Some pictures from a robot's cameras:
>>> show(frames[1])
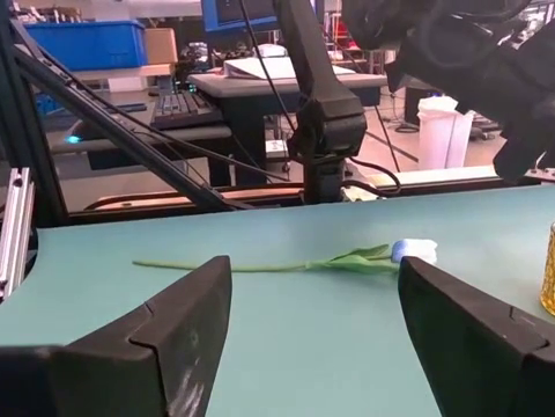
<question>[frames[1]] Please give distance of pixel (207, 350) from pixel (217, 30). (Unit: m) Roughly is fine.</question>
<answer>~1.26 m</answer>
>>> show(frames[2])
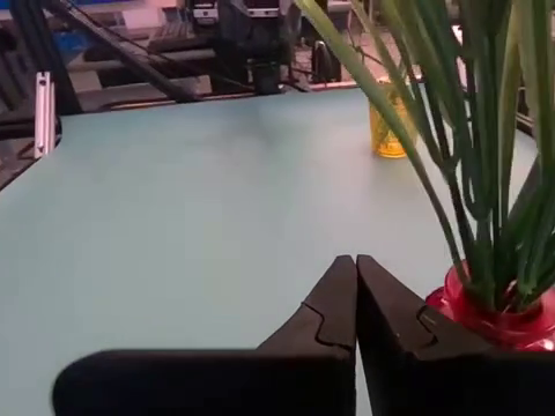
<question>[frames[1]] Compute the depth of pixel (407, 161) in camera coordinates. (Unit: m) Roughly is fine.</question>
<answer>~3.39 m</answer>
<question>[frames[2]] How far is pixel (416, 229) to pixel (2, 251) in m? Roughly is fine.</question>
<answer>~0.43 m</answer>
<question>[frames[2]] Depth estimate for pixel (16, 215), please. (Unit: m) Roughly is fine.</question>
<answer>~0.48 m</answer>
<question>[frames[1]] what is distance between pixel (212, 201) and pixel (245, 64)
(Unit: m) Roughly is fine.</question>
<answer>~0.71 m</answer>
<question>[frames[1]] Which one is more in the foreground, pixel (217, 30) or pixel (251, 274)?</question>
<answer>pixel (251, 274)</answer>
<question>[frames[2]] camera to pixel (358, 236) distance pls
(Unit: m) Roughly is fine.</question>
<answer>~0.37 m</answer>
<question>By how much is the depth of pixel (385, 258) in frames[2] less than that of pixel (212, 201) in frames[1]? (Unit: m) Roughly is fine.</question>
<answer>0.15 m</answer>
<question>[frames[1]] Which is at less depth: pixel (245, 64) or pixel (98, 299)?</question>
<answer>pixel (98, 299)</answer>
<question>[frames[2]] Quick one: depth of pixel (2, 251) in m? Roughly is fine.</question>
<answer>~0.42 m</answer>
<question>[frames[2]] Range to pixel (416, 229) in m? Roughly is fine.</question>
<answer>~0.37 m</answer>
